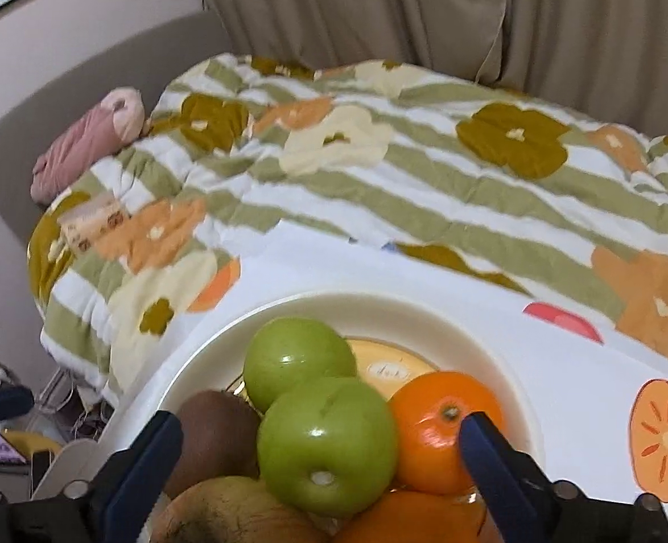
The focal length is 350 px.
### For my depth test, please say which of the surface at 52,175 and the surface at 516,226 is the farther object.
the surface at 52,175

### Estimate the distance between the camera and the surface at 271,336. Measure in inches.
6.3 in

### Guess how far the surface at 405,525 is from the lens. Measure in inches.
3.7 in

